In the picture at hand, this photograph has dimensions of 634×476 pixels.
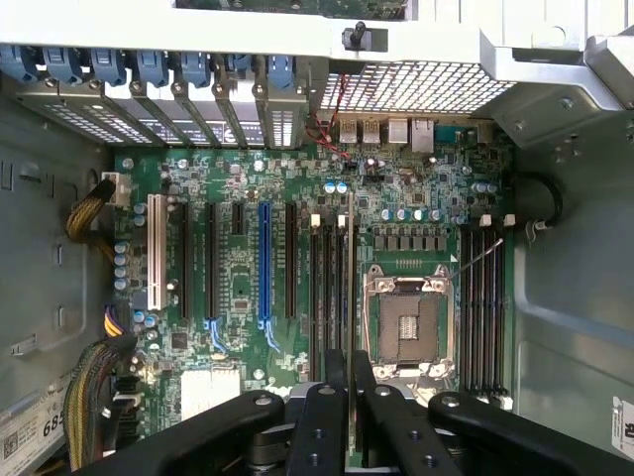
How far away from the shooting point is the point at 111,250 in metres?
0.295

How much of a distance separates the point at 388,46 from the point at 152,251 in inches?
8.48

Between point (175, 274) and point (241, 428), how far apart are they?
0.763 feet

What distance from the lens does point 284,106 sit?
20.8cm

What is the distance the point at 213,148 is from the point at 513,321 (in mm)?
284

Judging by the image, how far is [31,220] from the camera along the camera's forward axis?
214 millimetres

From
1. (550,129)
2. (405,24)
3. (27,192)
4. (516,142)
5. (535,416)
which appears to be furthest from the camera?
(535,416)

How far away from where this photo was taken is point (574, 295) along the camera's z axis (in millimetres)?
261

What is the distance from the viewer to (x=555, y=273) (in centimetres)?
28.1

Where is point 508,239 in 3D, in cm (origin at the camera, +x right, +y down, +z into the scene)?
(16.0, -0.3, 32.3)

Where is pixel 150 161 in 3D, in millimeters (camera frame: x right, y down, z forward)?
(-129, -63, 301)

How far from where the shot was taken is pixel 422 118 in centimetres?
28.7

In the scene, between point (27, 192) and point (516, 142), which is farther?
point (516, 142)

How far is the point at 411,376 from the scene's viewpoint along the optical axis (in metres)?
0.316

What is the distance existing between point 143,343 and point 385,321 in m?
0.192

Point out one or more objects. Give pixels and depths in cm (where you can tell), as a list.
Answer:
- ram (349, 268)
- CPU socket (407, 326): 31.8 cm

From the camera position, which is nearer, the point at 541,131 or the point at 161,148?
the point at 541,131

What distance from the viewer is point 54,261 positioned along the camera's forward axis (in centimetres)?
23.6
